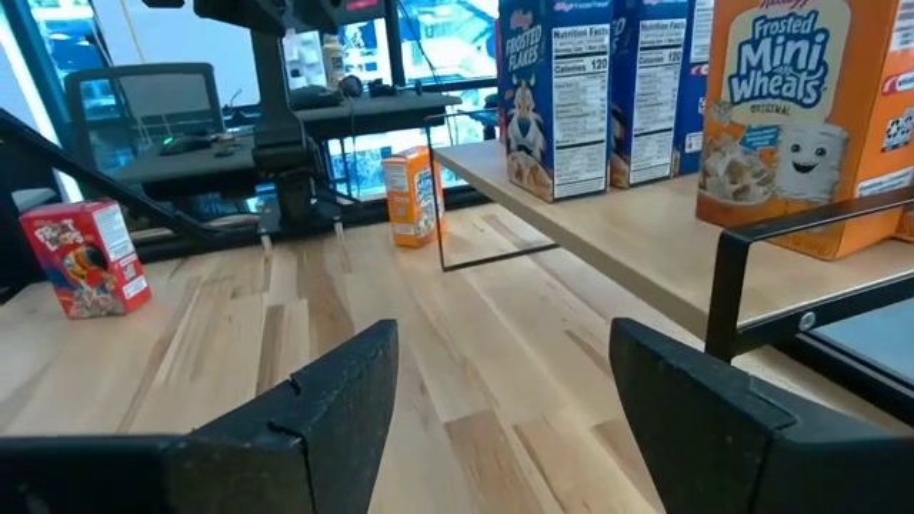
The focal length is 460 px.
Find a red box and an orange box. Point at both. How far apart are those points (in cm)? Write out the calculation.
Red box: pixel (77, 233), depth ≈ 48.3 cm
Orange box: pixel (810, 80), depth ≈ 18.1 cm
Difference across the image ≈ 54.7 cm
Depth difference = 48.3 − 18.1 = 30.2 cm
Distance = √(difference across the image² + depth difference²) = √(54.7² + 30.2²) = 62.5 cm
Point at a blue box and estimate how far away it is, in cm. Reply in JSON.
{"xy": [553, 33], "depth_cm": 25.3}
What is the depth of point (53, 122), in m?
2.96
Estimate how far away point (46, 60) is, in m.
2.85
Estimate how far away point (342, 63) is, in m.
1.50
